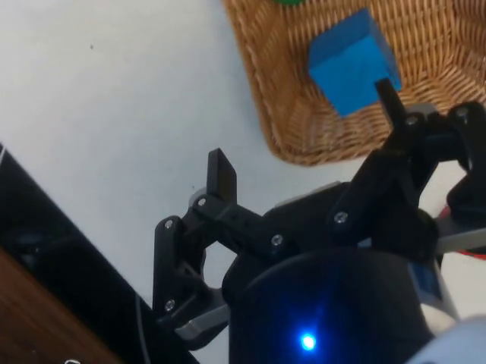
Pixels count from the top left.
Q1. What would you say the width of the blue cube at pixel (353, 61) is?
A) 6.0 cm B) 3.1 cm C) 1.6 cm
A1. A) 6.0 cm

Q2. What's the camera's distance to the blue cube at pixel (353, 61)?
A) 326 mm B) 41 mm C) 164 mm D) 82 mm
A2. A) 326 mm

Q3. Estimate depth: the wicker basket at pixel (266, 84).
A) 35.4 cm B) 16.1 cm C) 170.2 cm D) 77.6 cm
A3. A) 35.4 cm

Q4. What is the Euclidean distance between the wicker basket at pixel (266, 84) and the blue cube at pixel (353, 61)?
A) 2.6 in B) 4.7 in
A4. A) 2.6 in

